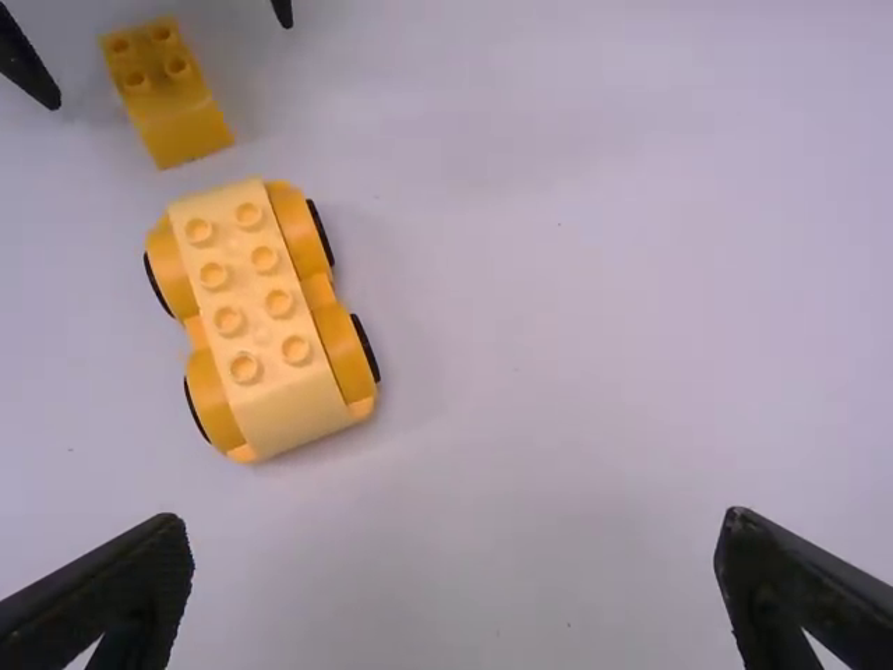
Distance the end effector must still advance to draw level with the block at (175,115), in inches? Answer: 6.0 in
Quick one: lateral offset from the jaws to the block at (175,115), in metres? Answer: 0.106 m left
